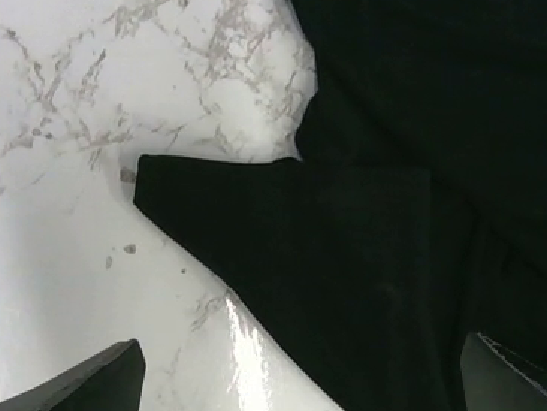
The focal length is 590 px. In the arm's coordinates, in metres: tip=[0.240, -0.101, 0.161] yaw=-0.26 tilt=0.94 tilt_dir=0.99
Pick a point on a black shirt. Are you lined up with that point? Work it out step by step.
Black shirt: at (492, 142)
Going straight down, the gripper lands at: (180, 315)
Gap right in the picture ≈ 0.166 m
Gap up in the picture ≈ 0.093 m
Picture right, in the arm's axes = (cos(yaw), sin(yaw)) = (cos(-0.26), sin(-0.26)) = (0.966, -0.257)
Picture up, in the arm's axes = (-sin(yaw), cos(yaw)) = (0.257, 0.966)
Move = gap right × picture right + gap up × picture up = 0.166 × (0.966, -0.257) + 0.093 × (0.257, 0.966) = (0.184, 0.047) m
New position = tip + move = (0.240, -0.101) + (0.184, 0.047) = (0.424, -0.054) m
Distance to move = √(0.184² + 0.047²) = 0.190 m
Lined up (within 0.02 m)? 0.190 ≥ 0.02, so no
